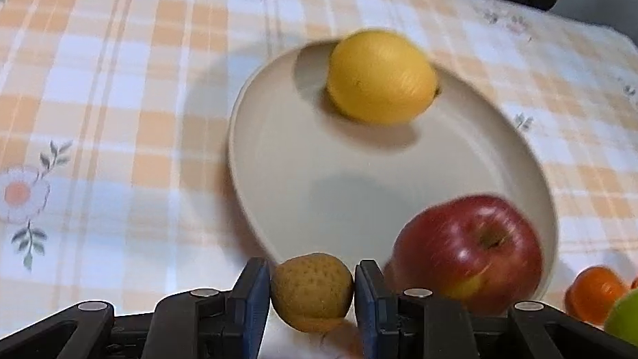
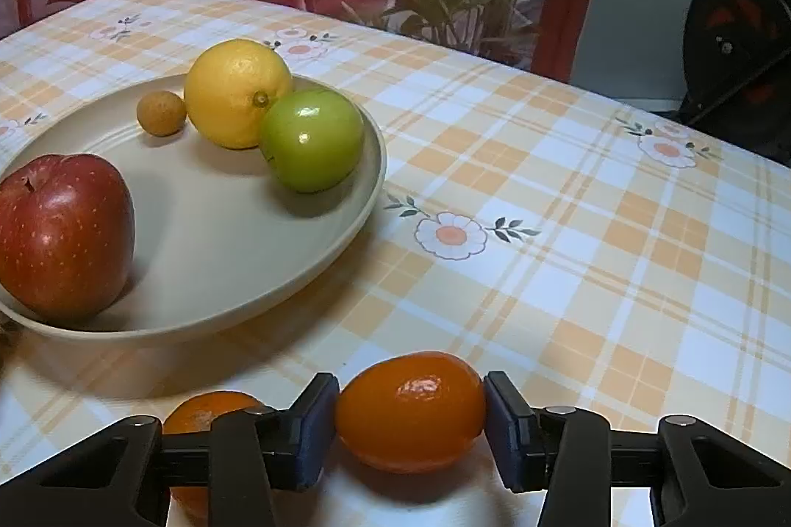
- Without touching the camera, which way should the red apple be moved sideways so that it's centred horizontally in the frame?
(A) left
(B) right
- (B)
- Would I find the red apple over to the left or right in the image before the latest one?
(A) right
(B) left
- (A)
